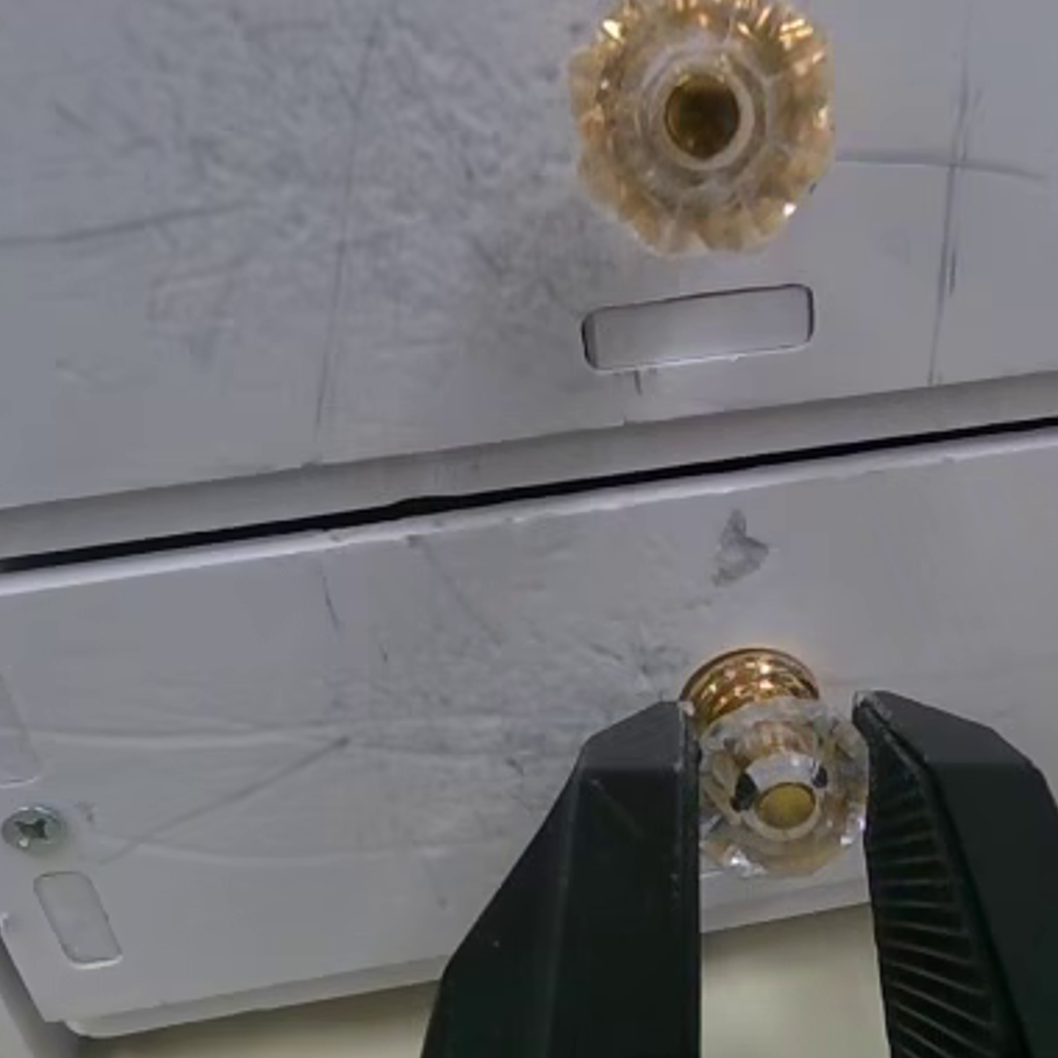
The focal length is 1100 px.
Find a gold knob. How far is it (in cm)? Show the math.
Position in the image: (700, 84)
Edges: (575, 115), (828, 103)
Size in the image = √((828 − 575)² + (115 − 103)²) = 253 px
Real size ≈ 1.9 cm
Distance from the camera = focal length × real size ÷ size in the image = 1100 × 1.9 ÷ 253 = 8.3 cm
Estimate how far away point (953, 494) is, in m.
0.099
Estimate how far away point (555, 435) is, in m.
0.091
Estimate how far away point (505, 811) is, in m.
0.108
